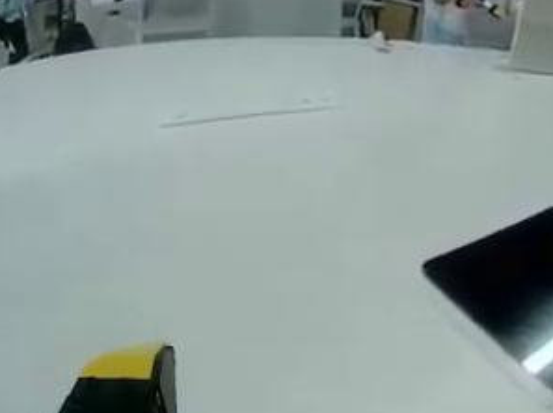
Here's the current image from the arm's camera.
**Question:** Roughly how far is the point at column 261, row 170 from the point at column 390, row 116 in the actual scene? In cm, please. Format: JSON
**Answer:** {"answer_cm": 30.1}

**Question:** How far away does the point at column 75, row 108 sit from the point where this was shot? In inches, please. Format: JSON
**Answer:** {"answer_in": 26.7}

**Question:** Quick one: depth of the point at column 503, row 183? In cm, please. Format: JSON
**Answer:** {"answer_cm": 44.8}

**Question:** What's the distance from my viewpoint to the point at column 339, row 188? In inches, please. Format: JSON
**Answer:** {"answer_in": 16.9}

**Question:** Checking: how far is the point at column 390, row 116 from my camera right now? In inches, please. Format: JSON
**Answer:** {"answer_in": 25.5}

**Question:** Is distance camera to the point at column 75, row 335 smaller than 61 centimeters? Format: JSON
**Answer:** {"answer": true}

